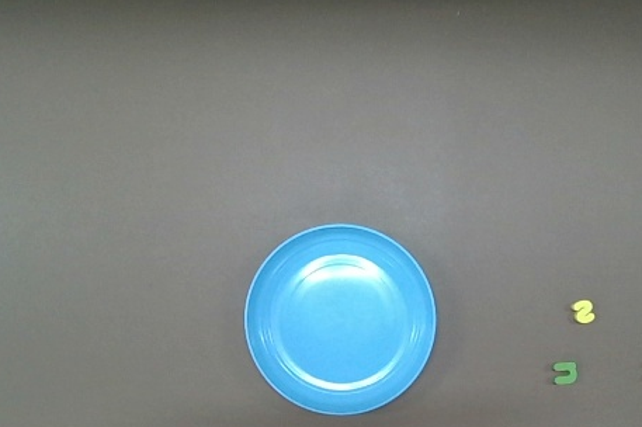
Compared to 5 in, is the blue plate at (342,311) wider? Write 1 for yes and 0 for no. 1
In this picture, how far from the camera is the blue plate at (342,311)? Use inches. 22.8 in.
